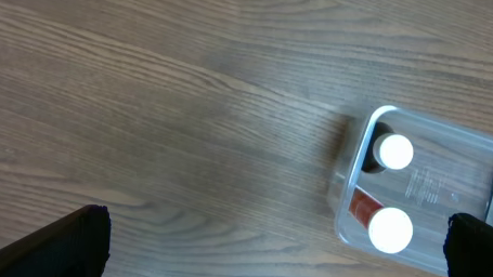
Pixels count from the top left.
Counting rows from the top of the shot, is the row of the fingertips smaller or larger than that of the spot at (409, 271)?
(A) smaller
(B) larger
(A) smaller
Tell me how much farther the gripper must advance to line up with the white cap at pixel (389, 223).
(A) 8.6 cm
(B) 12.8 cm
(B) 12.8 cm
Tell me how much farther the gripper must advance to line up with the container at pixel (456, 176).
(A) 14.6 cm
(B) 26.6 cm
(B) 26.6 cm
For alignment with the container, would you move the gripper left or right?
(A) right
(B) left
(A) right
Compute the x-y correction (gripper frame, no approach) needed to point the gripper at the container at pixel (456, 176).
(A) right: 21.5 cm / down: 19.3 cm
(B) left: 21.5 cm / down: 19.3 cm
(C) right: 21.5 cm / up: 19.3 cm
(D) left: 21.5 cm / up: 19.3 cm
(A) right: 21.5 cm / down: 19.3 cm
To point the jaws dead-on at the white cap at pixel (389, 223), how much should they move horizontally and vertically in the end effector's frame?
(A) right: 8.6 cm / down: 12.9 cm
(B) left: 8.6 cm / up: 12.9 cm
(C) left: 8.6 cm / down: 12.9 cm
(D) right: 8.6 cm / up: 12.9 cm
(A) right: 8.6 cm / down: 12.9 cm
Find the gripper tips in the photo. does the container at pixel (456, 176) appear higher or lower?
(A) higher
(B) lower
(A) higher
